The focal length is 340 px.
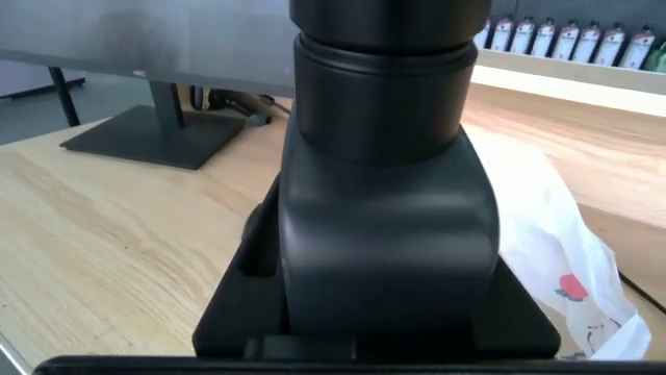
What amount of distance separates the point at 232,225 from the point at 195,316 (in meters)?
0.135

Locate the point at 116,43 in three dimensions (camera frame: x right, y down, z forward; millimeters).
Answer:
(-313, -208, 490)

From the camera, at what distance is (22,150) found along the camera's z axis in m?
0.537

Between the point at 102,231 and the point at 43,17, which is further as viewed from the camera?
the point at 43,17

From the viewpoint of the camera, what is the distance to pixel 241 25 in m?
0.444

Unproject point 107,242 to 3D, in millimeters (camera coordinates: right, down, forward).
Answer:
(-253, 61, 383)

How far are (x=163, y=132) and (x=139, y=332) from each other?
391 millimetres

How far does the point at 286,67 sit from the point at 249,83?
0.057 metres

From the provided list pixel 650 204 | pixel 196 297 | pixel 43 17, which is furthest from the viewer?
pixel 43 17

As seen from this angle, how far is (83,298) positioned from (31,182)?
0.256 m

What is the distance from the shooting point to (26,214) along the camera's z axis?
0.409 m

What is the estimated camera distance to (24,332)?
285 millimetres

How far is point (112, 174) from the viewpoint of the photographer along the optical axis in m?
0.496

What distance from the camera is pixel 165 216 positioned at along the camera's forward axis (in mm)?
432

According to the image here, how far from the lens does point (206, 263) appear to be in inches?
14.61

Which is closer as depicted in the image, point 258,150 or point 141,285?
point 141,285

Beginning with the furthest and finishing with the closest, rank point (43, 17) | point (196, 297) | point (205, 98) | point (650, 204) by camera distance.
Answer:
point (205, 98) > point (43, 17) > point (650, 204) > point (196, 297)

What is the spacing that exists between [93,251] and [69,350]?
121 mm

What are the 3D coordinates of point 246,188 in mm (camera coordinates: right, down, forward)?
(-127, 1, 501)

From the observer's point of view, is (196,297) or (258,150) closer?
(196,297)

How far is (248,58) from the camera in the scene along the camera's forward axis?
0.453m

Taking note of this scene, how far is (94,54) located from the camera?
0.505 meters

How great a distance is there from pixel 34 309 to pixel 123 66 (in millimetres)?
347
